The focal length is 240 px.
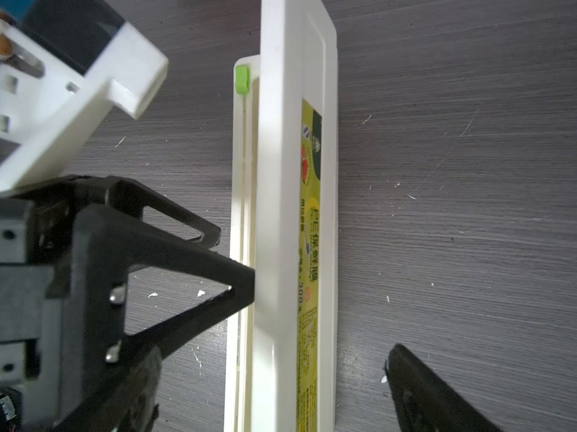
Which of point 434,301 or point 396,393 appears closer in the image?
point 396,393

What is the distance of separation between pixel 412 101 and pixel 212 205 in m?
0.251

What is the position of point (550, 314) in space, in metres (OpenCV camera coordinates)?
(0.220, 0.077, 0.204)

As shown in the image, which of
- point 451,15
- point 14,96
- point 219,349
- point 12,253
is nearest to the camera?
point 12,253

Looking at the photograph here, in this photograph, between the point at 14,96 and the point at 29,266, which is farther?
the point at 14,96

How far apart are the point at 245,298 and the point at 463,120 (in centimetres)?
24.9

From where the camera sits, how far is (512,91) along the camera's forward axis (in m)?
0.220

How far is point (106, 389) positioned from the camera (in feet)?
0.216

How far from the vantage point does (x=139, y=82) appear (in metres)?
0.105

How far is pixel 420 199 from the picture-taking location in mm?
239

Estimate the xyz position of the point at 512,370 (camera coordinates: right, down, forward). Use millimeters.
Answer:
(194, 125, 210)

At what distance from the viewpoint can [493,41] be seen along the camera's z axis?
226mm

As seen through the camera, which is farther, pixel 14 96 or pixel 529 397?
pixel 529 397

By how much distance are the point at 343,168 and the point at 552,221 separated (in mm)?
182

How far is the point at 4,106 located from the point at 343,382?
12.24 inches

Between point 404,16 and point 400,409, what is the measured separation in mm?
314

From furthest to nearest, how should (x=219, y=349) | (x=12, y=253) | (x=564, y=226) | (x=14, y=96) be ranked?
1. (x=219, y=349)
2. (x=564, y=226)
3. (x=14, y=96)
4. (x=12, y=253)

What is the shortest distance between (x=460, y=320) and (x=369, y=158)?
6.55 inches

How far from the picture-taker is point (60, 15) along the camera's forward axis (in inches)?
3.70

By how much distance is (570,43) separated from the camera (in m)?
0.209

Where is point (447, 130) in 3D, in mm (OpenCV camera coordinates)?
(152, -76, 234)

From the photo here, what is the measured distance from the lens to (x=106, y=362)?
3.20 inches

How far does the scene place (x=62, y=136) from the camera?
0.101m
